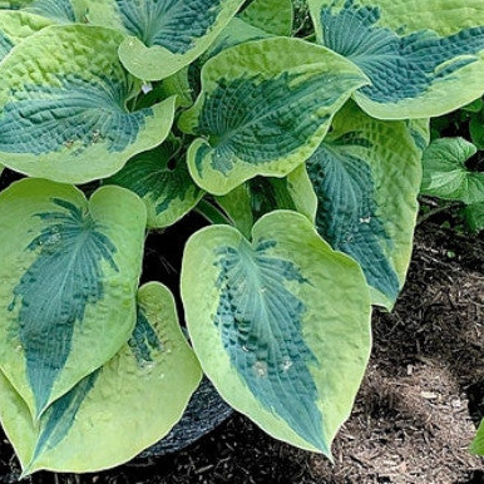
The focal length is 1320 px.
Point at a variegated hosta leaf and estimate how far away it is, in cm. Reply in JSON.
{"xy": [278, 325], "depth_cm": 114.8}
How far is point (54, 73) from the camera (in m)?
1.170
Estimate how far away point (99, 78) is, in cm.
120.3
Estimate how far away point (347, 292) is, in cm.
115.3
